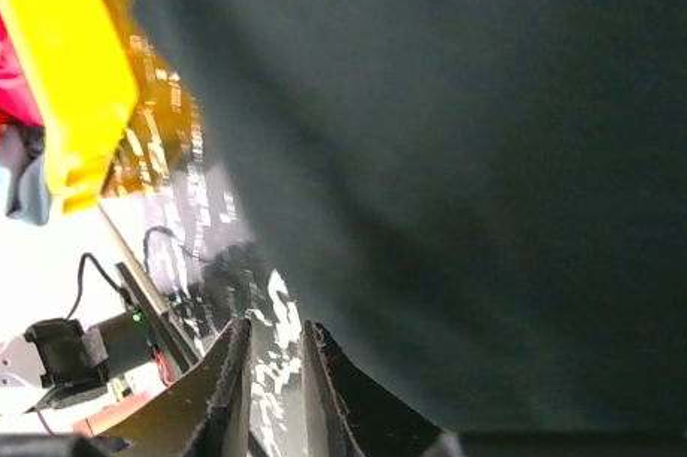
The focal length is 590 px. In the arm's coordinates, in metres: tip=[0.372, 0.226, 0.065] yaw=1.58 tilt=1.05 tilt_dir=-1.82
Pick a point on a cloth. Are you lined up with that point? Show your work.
Cloth: pixel (5, 88)
Going straight down, the gripper lands at: (357, 293)
Error right in the picture ~ -0.401 m
Error up in the picture ~ -0.066 m, ignoring height (the point only appears above the landing spot because of the viewpoint)
Picture right, in the arm's axes = (cos(yaw), sin(yaw)) = (cos(1.58), sin(1.58)) = (-0.009, 1.000)
Picture up, in the arm's axes = (-sin(yaw), cos(yaw)) = (-1.000, -0.009)
Move = error right * picture right + error up * picture up = -0.401 * (-0.009, 1.000) + (-0.066) * (-1.000, -0.009) = (0.070, -0.400) m
Goal = tip + move = (0.372, 0.226) + (0.070, -0.400) = (0.442, -0.174) m
Length of the move = sqrt(0.070**2 + (-0.400)**2) = 0.406 m
Lined up (within 0.02 m)? 0.406 >= 0.02, so no
